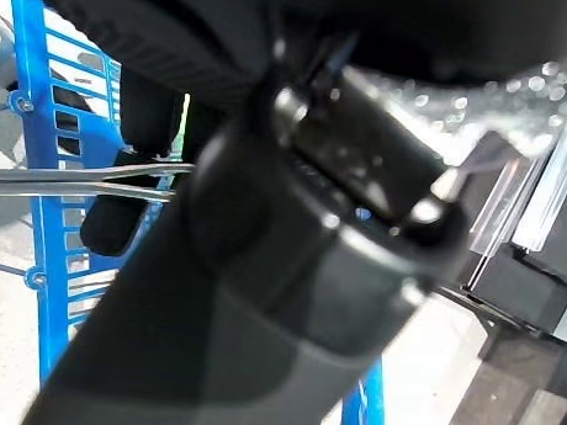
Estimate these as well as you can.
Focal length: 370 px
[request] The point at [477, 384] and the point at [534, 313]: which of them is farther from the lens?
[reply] The point at [477, 384]
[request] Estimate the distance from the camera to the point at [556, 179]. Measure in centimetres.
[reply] 62.9 cm
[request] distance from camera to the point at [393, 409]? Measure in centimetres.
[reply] 82.1 cm
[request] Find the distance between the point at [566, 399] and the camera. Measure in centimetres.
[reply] 82.9 cm
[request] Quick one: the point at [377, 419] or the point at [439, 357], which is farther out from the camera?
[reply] The point at [439, 357]
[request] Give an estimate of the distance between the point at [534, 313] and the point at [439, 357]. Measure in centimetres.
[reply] 23.4 cm
